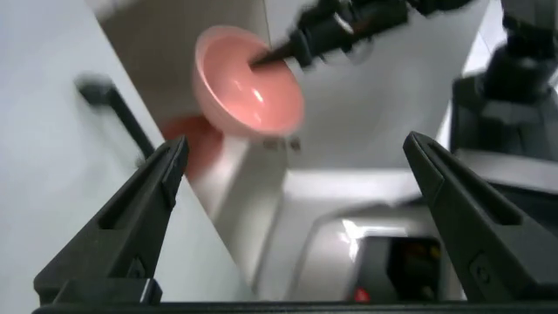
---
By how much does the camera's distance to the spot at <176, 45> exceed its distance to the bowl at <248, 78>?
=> 226 millimetres.
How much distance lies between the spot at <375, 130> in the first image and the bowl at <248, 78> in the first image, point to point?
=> 416 millimetres.
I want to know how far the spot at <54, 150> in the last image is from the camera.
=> 168 millimetres.
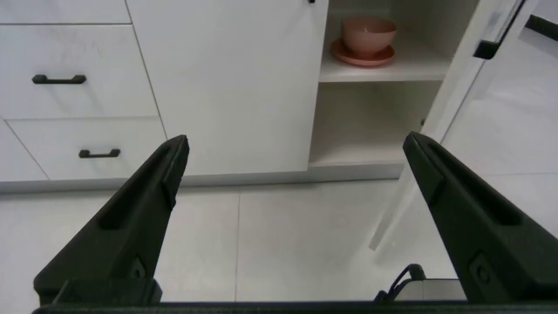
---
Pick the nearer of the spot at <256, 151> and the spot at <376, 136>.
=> The spot at <256, 151>.
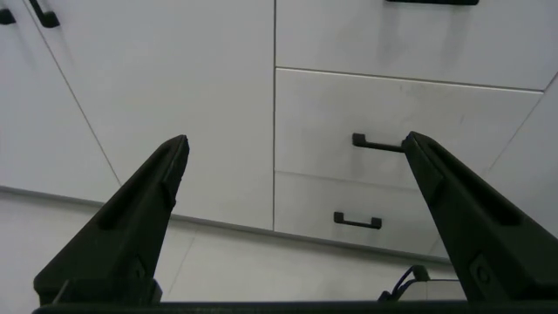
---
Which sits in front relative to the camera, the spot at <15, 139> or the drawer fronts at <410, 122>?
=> The drawer fronts at <410, 122>.
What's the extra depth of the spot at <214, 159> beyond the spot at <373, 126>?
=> 106 millimetres.
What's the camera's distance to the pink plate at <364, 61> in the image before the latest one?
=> 731 millimetres.
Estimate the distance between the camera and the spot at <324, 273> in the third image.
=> 739 millimetres.
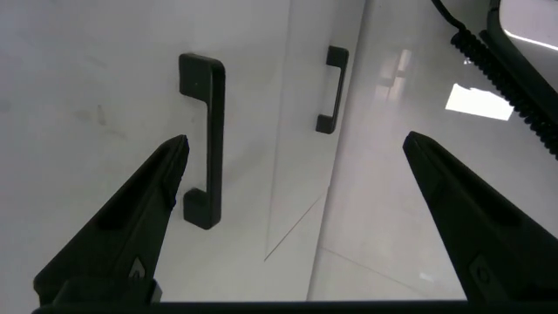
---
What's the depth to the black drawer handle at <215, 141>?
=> 154 millimetres.
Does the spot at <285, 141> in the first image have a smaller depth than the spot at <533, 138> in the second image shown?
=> Yes.
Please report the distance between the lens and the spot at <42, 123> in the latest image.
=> 102 millimetres.
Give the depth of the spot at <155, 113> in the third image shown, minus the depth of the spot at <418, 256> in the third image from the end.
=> -293 millimetres.
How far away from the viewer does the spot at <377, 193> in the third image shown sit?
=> 563 millimetres.
